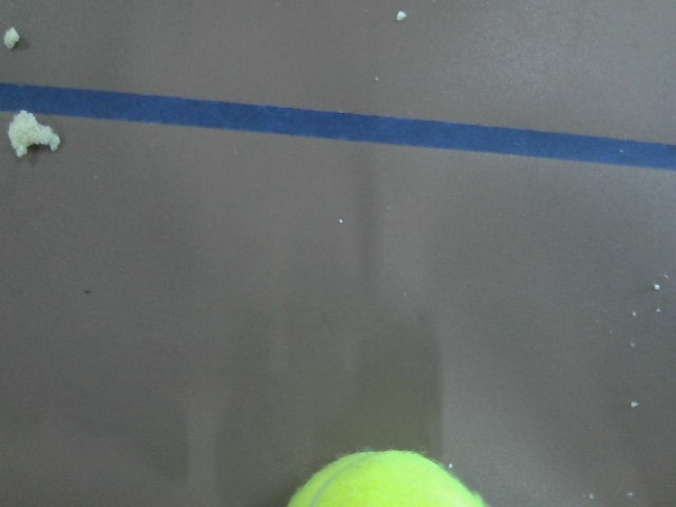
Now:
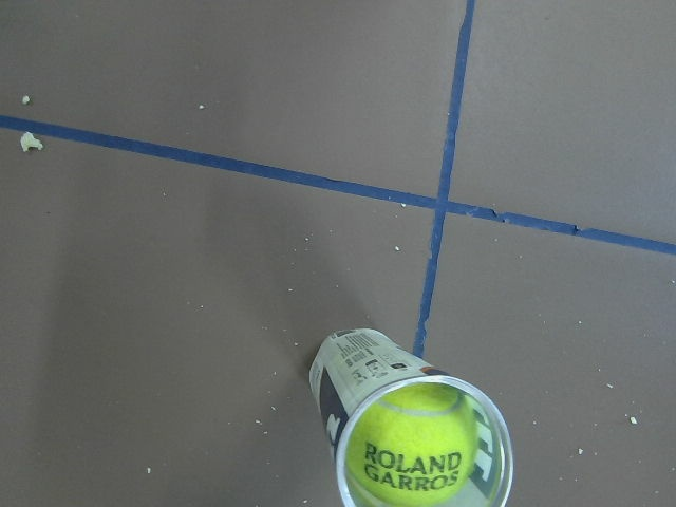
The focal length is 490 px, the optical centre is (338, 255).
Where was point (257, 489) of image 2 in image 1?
out of view
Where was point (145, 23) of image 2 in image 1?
out of view
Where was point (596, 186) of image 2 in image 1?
out of view
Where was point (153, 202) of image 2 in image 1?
[318, 242]
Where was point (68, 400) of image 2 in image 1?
out of view
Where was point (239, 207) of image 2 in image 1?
[504, 233]
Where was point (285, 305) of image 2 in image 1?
[627, 441]
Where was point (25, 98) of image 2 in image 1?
[7, 35]
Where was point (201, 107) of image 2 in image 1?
[400, 16]
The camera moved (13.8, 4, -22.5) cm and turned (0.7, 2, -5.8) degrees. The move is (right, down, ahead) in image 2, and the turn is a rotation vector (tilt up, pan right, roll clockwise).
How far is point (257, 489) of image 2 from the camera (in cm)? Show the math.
Match in image 1: out of view, so can't triangulate
Depth by eye ≈ 40.5 cm
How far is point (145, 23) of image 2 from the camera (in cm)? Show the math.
Match in image 1: out of view, so can't triangulate
Depth by eye ≈ 40.2 cm
